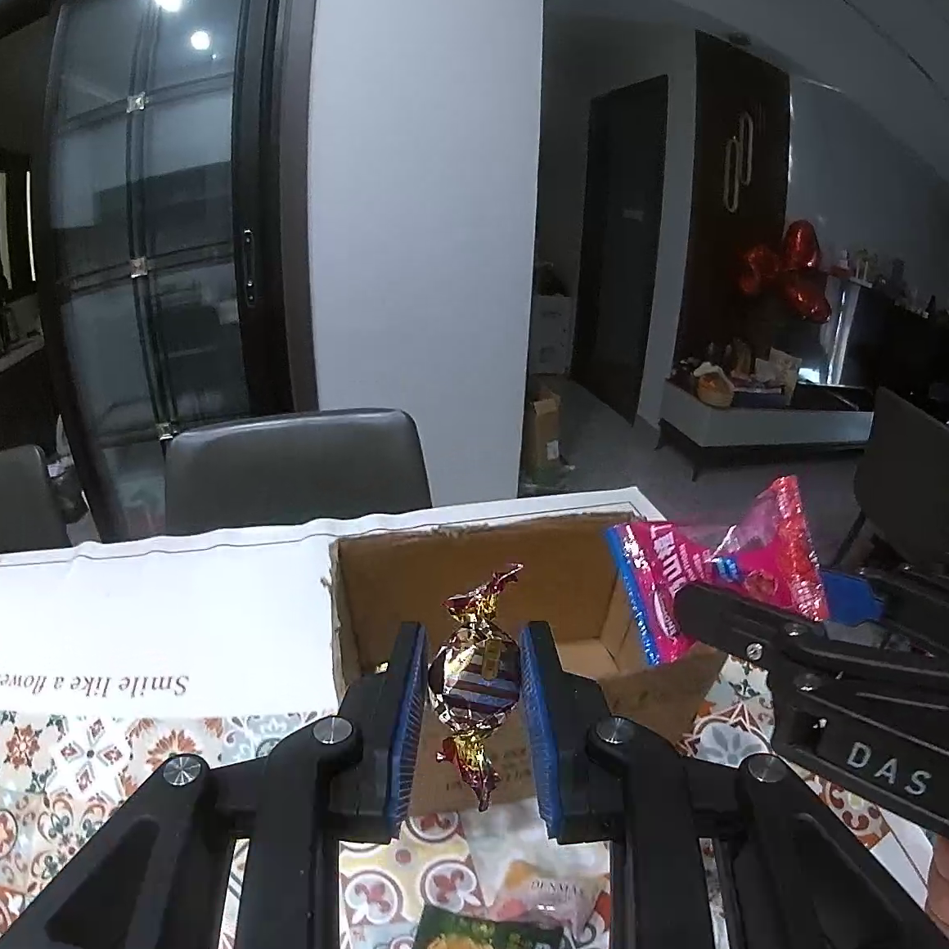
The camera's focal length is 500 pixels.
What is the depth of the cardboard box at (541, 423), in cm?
163.4
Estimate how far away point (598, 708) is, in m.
0.092
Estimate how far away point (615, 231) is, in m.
2.716
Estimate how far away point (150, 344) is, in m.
1.180
